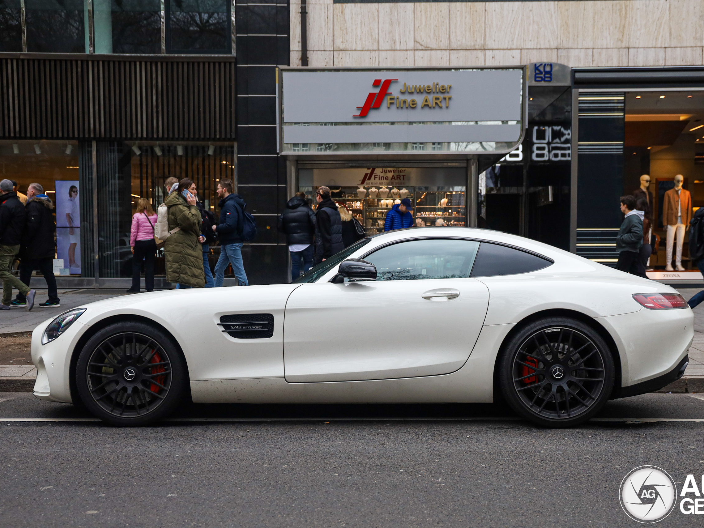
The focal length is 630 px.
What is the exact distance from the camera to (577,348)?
4.19 m

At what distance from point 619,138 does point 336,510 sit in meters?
11.2

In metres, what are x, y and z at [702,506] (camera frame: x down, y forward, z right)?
(1.17, 3.01, 1.69)

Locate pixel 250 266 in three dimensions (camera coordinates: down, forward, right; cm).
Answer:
(6, 1258, -201)

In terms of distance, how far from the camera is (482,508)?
2968 millimetres

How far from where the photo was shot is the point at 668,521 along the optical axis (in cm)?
288

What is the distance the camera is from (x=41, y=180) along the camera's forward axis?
12.9 meters

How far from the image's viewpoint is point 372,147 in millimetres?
11908

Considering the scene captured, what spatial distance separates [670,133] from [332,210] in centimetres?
764

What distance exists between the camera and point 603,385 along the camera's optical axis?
417 cm

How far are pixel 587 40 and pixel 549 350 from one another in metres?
9.85

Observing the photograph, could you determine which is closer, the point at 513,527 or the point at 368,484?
the point at 513,527

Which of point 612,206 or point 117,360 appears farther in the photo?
point 612,206

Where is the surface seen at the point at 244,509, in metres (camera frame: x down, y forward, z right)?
(1.16, 2.99, -0.51)

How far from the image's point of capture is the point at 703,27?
469 inches

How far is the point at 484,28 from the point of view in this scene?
40.1ft

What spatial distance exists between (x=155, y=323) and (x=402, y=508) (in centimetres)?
221

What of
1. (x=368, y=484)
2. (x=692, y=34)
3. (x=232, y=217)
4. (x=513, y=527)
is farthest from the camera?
(x=692, y=34)

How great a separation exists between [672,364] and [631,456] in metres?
0.87

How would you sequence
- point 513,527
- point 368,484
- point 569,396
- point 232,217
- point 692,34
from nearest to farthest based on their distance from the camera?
point 513,527 < point 368,484 < point 569,396 < point 232,217 < point 692,34

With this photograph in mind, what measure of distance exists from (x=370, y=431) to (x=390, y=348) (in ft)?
1.92

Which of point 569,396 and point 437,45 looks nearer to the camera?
point 569,396

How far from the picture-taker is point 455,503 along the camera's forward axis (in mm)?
3030
